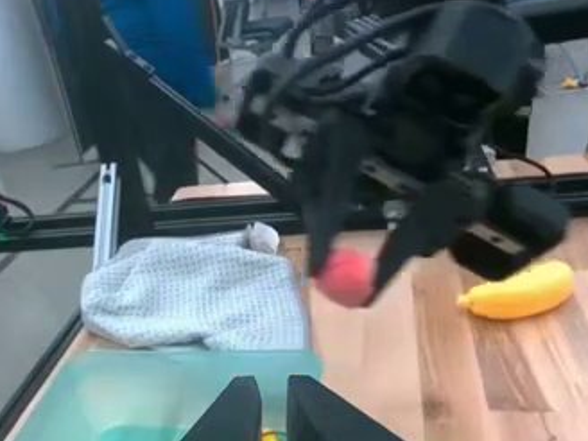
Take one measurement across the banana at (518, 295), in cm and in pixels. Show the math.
Physical size ≈ 8.4 cm
Endpoints: (472, 312), (572, 277)
Apparent size = √((572 − 472)² + (312 − 277)²) = 106 px
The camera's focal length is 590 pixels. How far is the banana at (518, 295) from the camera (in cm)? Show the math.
Depth = focal length × physical size ÷ apparent size = 590 × 8.4 ÷ 106 = 46.8 cm
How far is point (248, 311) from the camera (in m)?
0.545
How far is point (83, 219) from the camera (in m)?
0.794
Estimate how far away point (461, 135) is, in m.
0.292
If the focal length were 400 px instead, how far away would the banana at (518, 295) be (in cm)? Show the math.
Depth = focal length × physical size ÷ apparent size = 400 × 8.4 ÷ 106 = 31.7 cm
